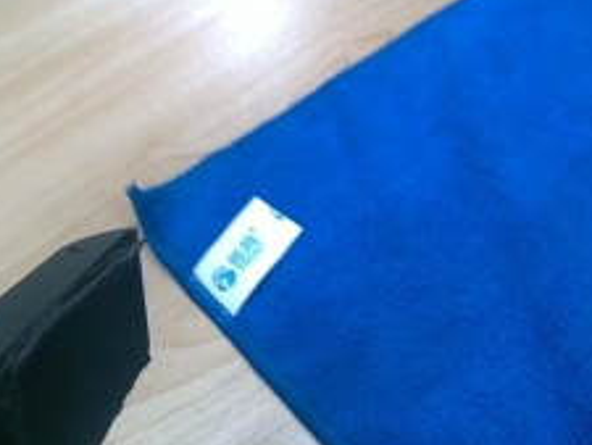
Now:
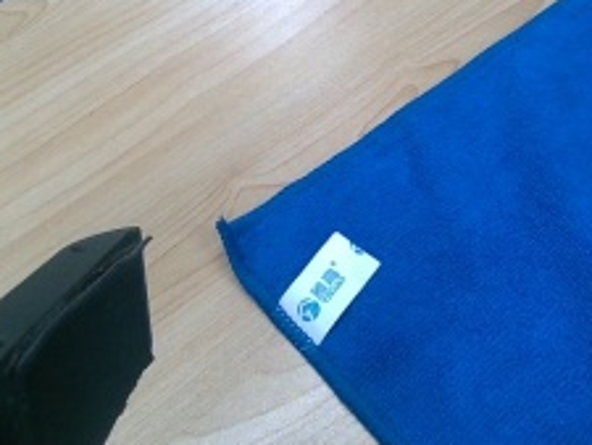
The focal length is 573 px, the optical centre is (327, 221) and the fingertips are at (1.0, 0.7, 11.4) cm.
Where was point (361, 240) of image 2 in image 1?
[283, 206]
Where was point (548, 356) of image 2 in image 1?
[478, 322]
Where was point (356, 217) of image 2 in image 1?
[279, 183]
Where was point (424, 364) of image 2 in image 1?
[346, 332]
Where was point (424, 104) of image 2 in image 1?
[356, 72]
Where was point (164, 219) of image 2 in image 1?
[77, 190]
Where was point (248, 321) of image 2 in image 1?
[161, 292]
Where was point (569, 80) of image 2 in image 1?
[504, 49]
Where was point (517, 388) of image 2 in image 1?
[444, 355]
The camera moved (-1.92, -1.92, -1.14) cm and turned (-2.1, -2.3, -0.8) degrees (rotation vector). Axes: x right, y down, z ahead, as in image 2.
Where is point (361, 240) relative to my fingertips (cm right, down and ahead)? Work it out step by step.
Match in image 1: (283, 206)
Lens distortion: small
With the camera's turn undone = (283, 206) rotated by (2.1, 2.3, 0.8) degrees = (306, 185)
Parallax in x = 306 − 361 = -55 px
Pixels from centre = 306 − 327 = -21 px
Depth = (focal length × move right − pixels from centre × move ahead) ÷ parallax = (573 × (-1.92) − (-21) × (-1.14)) ÷ (-55) = (-1100.16 − 23.94) ÷ (-55) = -1124.1 ÷ (-55) = 20.4 cm
Right of the camera = (x − centre x) × depth ÷ focal length = (361 − 327) × 20.4 ÷ 573 = 1.2 cm
Down from the camera = (y − centre y) × depth ÷ focal length = (240 − 221) × 20.4 ÷ 573 = 0.7 cm
Offset = (right, down, depth) − fingertips = (1.2, 0.7, 20.4) − (1.0, 0.7, 11.4) = (0.2, 0.0, 9.0) cm
If I closed now, would that point be between the fingertips? no
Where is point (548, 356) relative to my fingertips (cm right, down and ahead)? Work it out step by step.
Match in image 1: (478, 322)
Lens distortion: small
With the camera's turn undone = (478, 322) rotated by (2.1, 2.3, 0.8) degrees = (501, 304)
Parallax in y = 304 − 356 = -52 px
Pixels from centre = 304 − 221 = 83 px
Depth = (focal length × move down − pixels from centre × move ahead) ÷ parallax = (573 × (-1.92) − 83 × (-1.14)) ÷ (-52) = (-1100.16 − (-94.62)) ÷ (-52) = -1005.54 ÷ (-52) = 19.3 cm
Right of the camera = (x − centre x) × depth ÷ focal length = (548 − 327) × 19.3 ÷ 573 = 7.4 cm
Down from the camera = (y − centre y) × depth ÷ focal length = (356 − 221) × 19.3 ÷ 573 = 4.5 cm
Offset = (right, down, depth) − fingertips = (7.4, 4.5, 19.3) − (1.0, 0.7, 11.4) = (6.4, 3.8, 7.9) cm
If I closed now, would that point be between the fingertips? no
